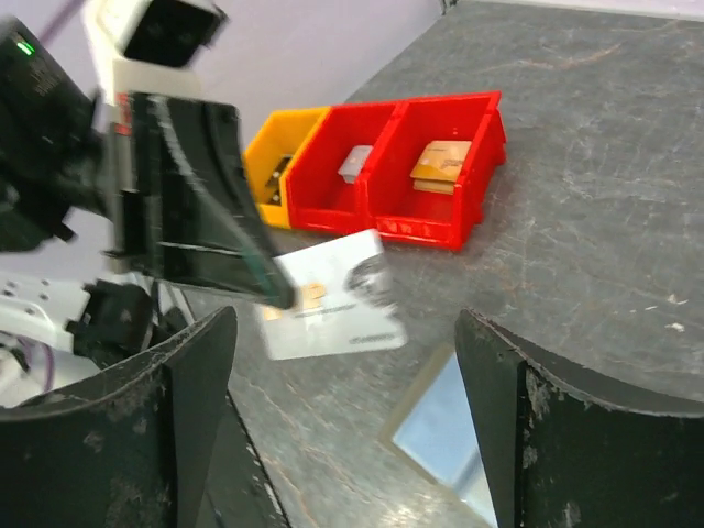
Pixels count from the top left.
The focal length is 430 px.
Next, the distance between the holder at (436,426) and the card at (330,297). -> 7.9in
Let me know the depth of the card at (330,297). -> 8.1in
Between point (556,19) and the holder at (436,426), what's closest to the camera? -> The holder at (436,426)
